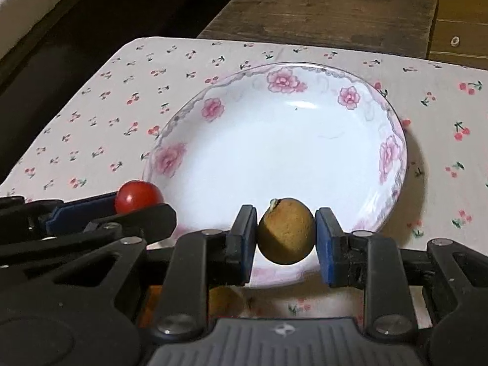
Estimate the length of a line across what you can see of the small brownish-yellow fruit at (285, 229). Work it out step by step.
Real size ≈ 2.5 cm
Edges: (285, 198), (285, 265)
Size in pixels = 265 - 198 = 67 px
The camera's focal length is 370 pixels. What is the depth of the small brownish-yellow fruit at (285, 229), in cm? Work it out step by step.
Depth = focal length · real size / size in pixels = 370 · 2.5 / 67 = 13.8 cm
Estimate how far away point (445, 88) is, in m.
0.287
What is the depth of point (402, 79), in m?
0.304
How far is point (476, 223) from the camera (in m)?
0.215
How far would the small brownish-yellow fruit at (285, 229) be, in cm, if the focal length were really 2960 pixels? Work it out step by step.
Depth = focal length · real size / size in pixels = 2960 · 2.5 / 67 = 110.4 cm
